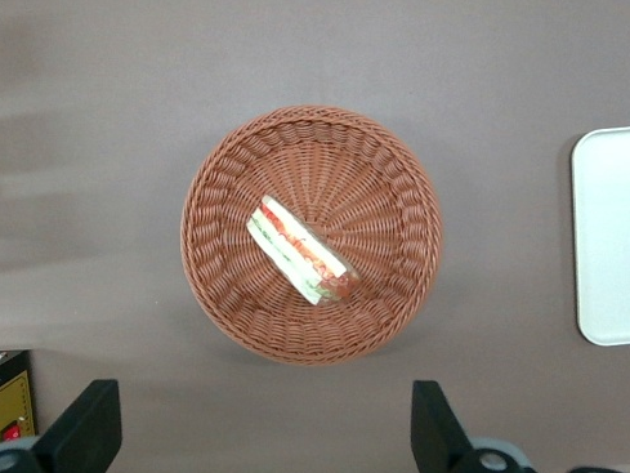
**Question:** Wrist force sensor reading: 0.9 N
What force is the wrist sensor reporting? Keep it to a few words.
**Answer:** 0.9 N

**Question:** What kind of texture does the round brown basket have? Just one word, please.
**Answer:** Woven

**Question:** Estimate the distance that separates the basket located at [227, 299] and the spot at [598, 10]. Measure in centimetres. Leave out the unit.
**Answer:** 55.6

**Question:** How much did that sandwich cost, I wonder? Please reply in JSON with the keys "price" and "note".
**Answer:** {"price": null, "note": "The photo can't show what the sandwich cost."}

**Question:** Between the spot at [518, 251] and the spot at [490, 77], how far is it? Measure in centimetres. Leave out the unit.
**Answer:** 21.4

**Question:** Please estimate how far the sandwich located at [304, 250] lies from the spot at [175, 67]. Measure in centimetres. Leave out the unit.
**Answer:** 27.8

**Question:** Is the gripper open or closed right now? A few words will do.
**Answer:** It's open.

